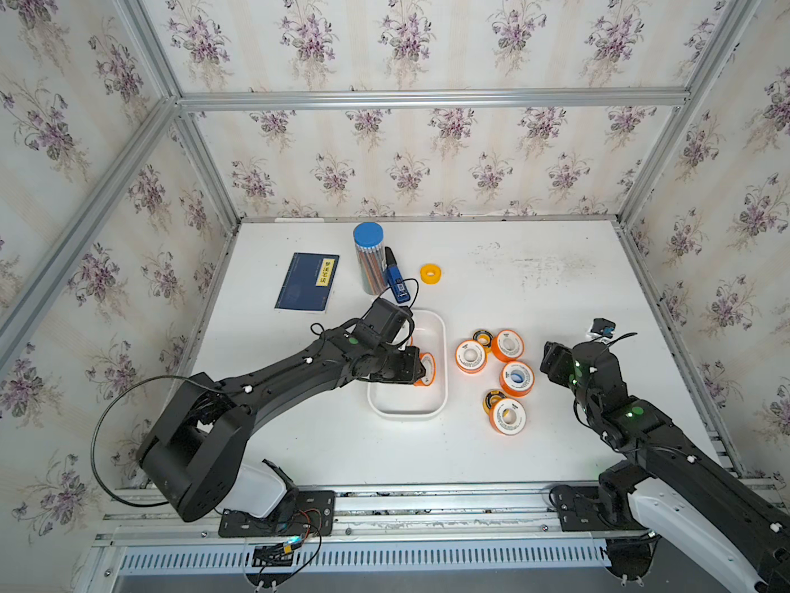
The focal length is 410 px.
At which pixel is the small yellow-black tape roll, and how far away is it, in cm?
(491, 398), 87.4 cm
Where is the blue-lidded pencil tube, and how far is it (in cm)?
(369, 237), 93.5 cm
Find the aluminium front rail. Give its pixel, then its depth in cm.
(476, 514), 76.0 cm
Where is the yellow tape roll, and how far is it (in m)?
(431, 274), 1.103 m
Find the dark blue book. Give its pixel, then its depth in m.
(310, 277), 1.087 m
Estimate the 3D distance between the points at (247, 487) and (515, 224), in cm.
95.8
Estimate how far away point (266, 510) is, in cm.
61.4
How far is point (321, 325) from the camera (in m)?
0.612
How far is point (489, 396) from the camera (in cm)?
87.6
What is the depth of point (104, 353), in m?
0.768
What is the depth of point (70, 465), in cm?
68.5
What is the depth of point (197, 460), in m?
0.424
